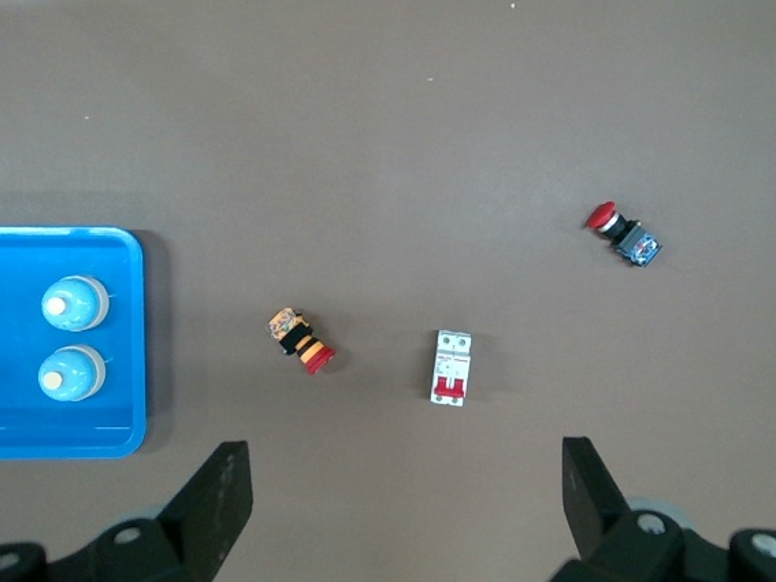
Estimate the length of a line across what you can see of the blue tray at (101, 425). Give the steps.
Physical span ~ 26.0 cm
Edge pixels: (73, 228), (73, 458)
Span in the image = 458 - 228 = 230 px
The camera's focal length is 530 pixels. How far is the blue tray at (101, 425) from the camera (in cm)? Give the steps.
Distance = focal length * physical span / span in the image = 530 * 26.0 / 230 = 59.9 cm
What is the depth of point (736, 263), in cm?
61.0
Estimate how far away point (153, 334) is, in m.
0.62
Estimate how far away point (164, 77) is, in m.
0.61
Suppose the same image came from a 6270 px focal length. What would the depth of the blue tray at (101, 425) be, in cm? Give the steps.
Distance = focal length * physical span / span in the image = 6270 * 26.0 / 230 = 708.8 cm
